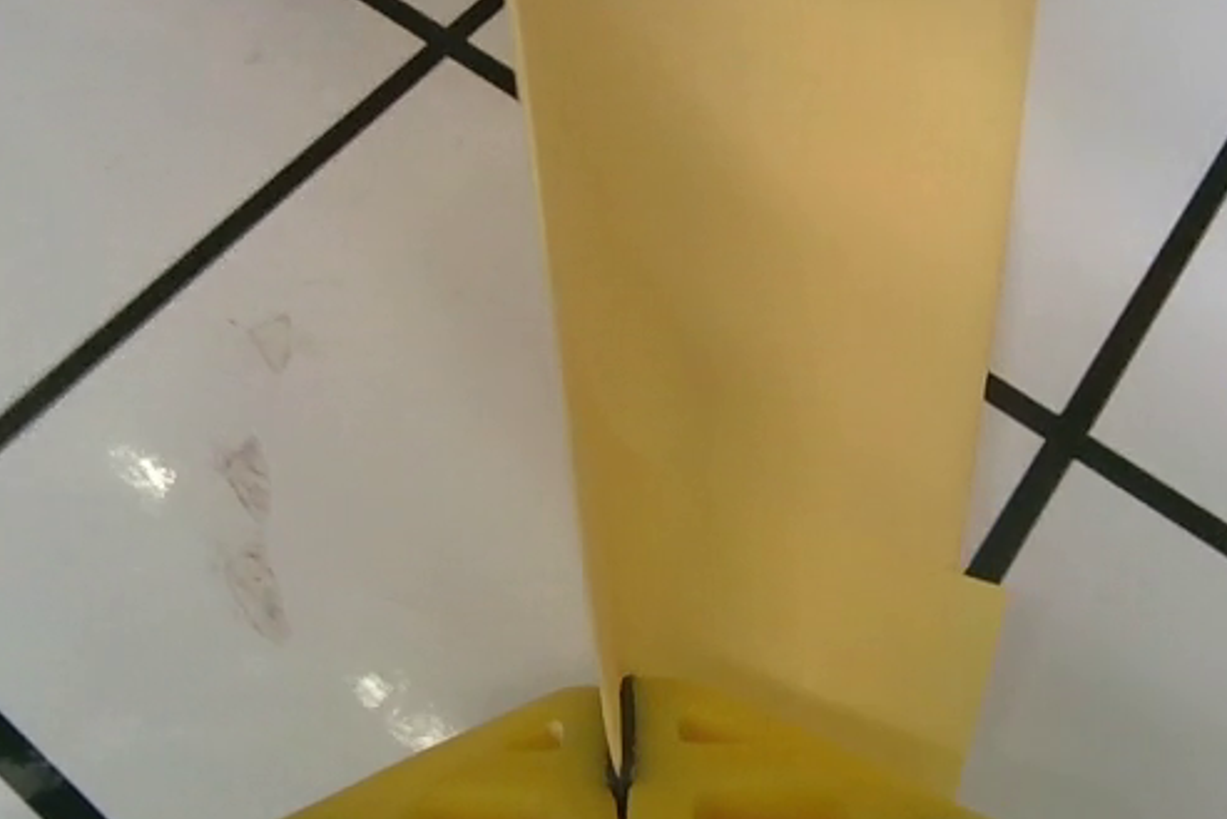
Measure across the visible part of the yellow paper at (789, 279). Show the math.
Physical size ≈ 5.8 cm
Edges: (550, 265), (997, 292)
Size in the image = √((997 − 550)² + (292 − 265)²) = 448 px
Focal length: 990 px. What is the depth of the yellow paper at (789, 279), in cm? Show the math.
Distance = focal length × physical size ÷ size in the image = 990 × 5.8 ÷ 448 = 12.8 cm
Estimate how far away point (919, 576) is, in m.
0.111
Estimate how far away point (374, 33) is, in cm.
14.3
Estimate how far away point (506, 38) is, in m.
0.143
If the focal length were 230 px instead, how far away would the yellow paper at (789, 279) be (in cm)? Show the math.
Distance = focal length × physical size ÷ size in the image = 230 × 5.8 ÷ 448 = 3.0 cm
